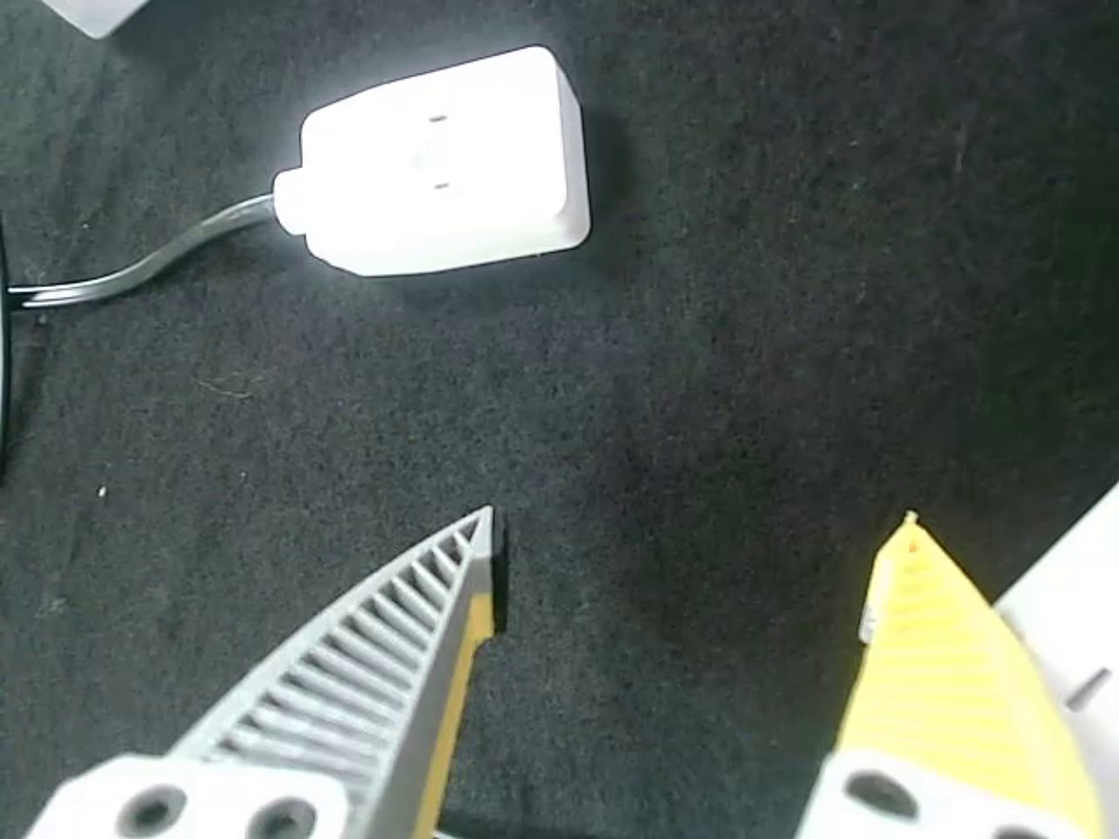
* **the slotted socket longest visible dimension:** 51mm
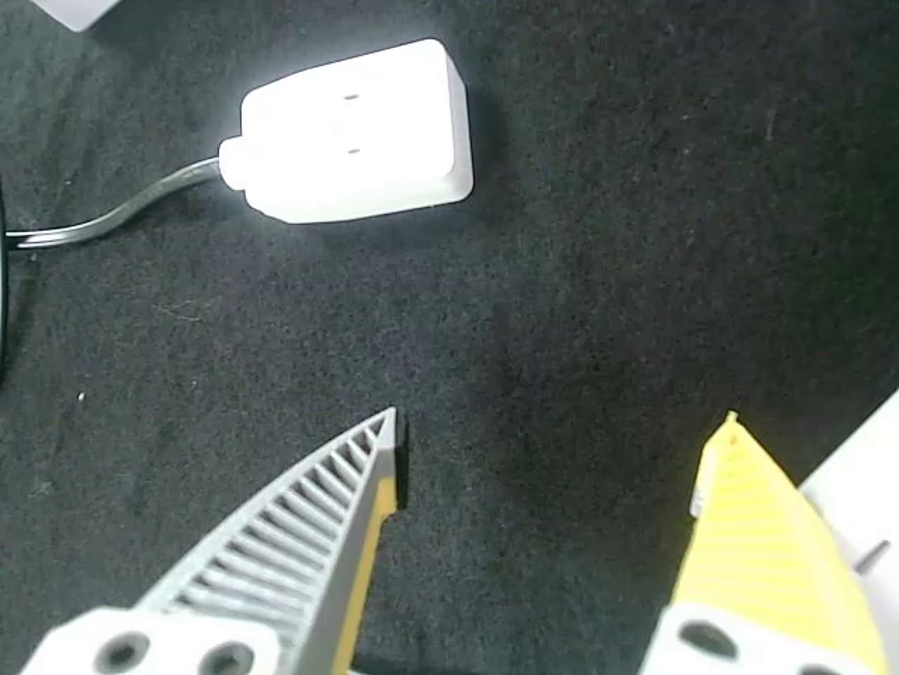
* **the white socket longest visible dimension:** 51mm
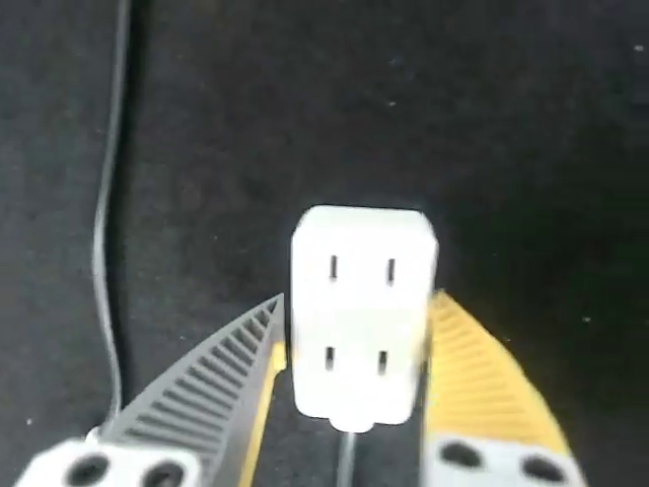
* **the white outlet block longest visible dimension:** 64mm
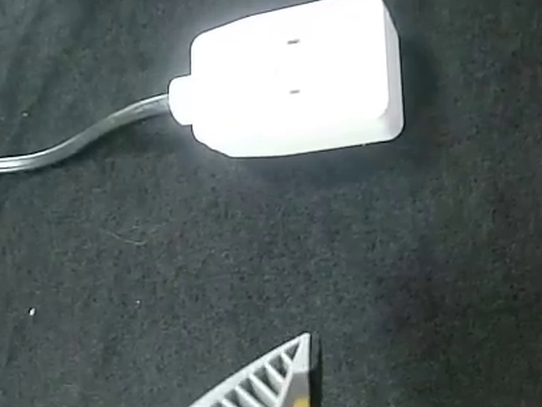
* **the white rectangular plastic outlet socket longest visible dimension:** 51mm
